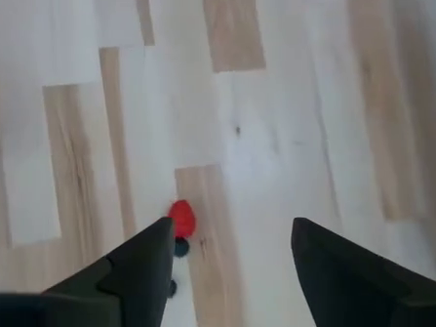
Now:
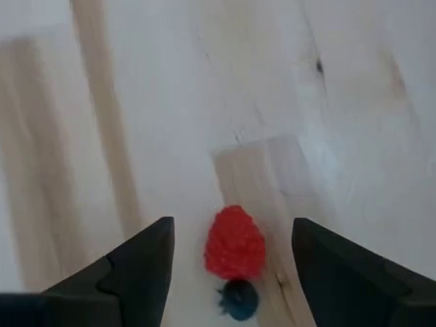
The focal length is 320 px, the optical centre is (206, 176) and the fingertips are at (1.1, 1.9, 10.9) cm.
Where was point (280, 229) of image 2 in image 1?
[205, 215]
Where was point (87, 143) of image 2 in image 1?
[104, 152]
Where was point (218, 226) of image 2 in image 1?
[174, 210]
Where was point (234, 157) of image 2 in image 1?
[186, 172]
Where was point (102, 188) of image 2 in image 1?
[110, 179]
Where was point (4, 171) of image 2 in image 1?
[53, 164]
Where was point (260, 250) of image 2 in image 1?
[193, 224]
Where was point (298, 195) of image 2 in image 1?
[216, 197]
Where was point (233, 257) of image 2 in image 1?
[179, 226]
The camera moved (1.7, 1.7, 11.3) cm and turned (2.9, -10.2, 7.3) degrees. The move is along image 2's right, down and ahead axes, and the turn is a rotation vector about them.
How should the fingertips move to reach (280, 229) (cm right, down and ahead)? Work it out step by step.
Match in image 1: (205, 215)
Lens distortion: small, but the shift is too small to rely on once the turn is undone
Estimated depth ≈ 13.0 cm
Right of the camera = (x - centre x) · depth / focal length = (280 - 206) · 13.0 / 320 = 3.0 cm
Down from the camera = (y - centre y) · depth / focal length = (229 - 176) · 13.0 / 320 = 2.2 cm
From the fingertips = (right, down, depth) - fingertips = (3.0, 2.2, 13.0) - (1.1, 1.9, 10.9) = (1.9, 0.3, 2.1) cm
Between the fingers? no
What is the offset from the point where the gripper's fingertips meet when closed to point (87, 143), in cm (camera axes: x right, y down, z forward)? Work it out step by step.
Match in image 1: (104, 152)
Lens distortion: small
Corrected for the turn = (104, 152) rotated by (-2.9, 10.2, -7.3) degrees = (163, 178)
Shift in x = 163 - 87 = 76 px
Pixels from centre = 163 - 206 = -43 px
Depth = (focal length · move right - pixels from centre · move ahead) / shift = (320 · 1.7 - (-43) · 11.3) / 76 = (544 - (-485.9)) / 76 = 1029.9 / 76 = 13.6 cm
Right of the camera = (x - centre x) · depth / focal length = (87 - 206) · 13.6 / 320 = -5.1 cm
Down from the camera = (y - centre y) · depth / focal length = (143 - 176) · 13.6 / 320 = -1.4 cm
From the fingertips = (right, down, depth) - fingertips = (-5.1, -1.4, 13.6) - (1.1, 1.9, 10.9) = (-6.2, -3.3, 2.7) cm
Between the fingers? no
